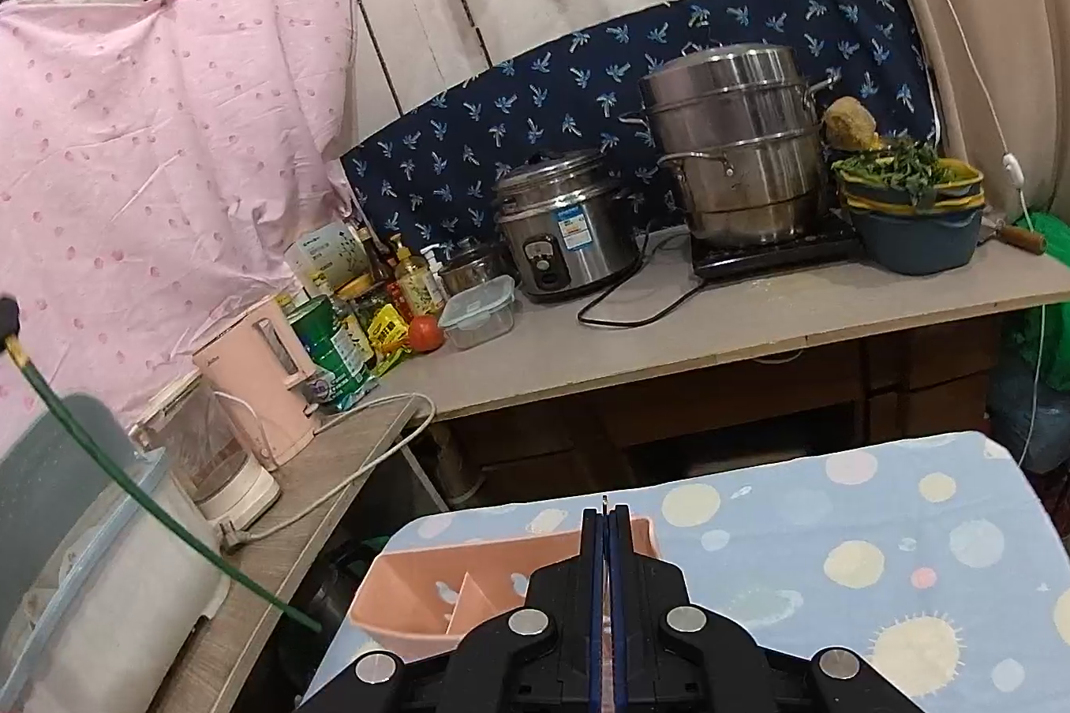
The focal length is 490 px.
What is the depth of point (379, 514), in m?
0.77
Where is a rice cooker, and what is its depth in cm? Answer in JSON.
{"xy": [561, 217], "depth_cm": 82.2}
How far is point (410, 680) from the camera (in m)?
0.07
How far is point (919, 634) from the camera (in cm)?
25.1
